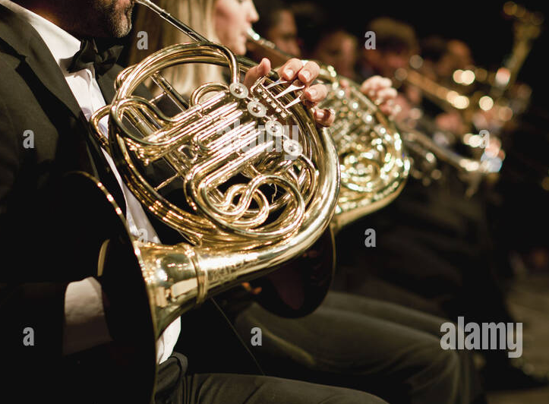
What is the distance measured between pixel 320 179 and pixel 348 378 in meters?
0.72

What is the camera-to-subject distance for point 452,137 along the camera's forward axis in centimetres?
501

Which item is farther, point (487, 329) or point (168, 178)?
point (487, 329)

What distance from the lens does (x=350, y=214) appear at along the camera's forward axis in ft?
7.33

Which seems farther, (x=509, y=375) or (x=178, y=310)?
(x=509, y=375)

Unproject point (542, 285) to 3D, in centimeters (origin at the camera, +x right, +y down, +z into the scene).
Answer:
(187, 58, 580)

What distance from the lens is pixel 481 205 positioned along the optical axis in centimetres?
480

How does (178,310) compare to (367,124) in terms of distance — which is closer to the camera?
(178,310)

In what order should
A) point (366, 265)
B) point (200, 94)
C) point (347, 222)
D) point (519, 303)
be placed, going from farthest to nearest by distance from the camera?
point (519, 303)
point (366, 265)
point (347, 222)
point (200, 94)

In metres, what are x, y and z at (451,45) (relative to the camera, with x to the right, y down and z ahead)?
(1.28, -1.13, 5.91)

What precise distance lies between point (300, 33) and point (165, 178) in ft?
6.57

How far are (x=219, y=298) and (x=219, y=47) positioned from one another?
0.67m

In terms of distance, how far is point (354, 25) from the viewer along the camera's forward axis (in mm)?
5496

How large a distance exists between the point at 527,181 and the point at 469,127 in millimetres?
1287

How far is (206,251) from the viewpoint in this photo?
138cm

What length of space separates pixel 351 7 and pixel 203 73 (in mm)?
3341

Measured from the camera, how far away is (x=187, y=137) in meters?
1.56

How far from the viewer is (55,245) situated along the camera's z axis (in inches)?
56.0

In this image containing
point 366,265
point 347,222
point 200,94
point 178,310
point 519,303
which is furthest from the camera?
point 519,303

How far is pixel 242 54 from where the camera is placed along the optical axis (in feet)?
8.12

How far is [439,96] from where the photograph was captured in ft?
17.2

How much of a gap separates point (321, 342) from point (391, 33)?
2.99m

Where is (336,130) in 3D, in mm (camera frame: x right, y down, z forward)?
(191, -221, 2553)
